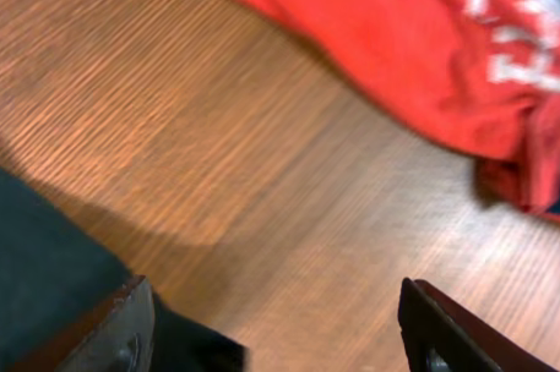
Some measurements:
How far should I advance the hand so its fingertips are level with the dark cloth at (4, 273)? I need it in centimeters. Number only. 4.3
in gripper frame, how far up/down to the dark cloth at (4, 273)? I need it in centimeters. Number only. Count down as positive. 3.3
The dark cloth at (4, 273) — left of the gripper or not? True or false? True.
